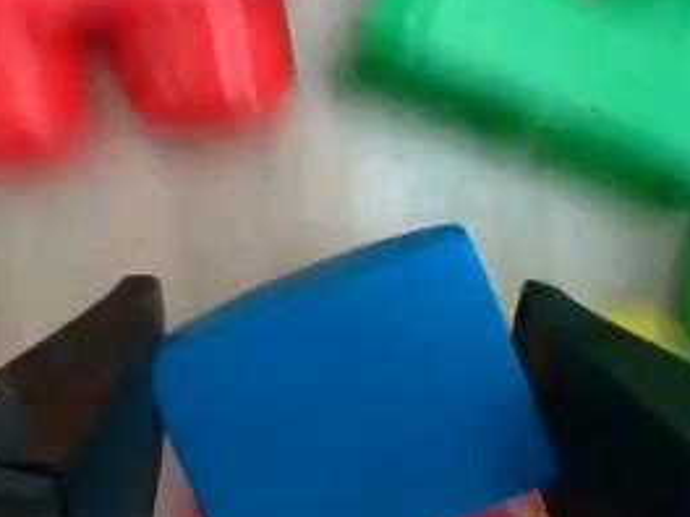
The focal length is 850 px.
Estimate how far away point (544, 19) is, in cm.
12.0
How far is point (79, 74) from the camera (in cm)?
12.9
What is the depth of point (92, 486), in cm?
6.3
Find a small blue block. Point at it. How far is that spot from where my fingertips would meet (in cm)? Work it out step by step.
Where the fingertips would meet: pixel (360, 312), depth ≈ 10.9 cm
Small blue block: pixel (343, 395), depth ≈ 8.5 cm
Forward = object depth − fingertip depth = 8.5 − 10.9 = -2.4 cm
Right of the fingertips ≈ -0.4 cm
Down from the fingertips ≈ 0.4 cm
Total distance = √(forward² + right² + down²) = √((-2.4)² + (-0.4)² + 0.4²) = 2.5 cm
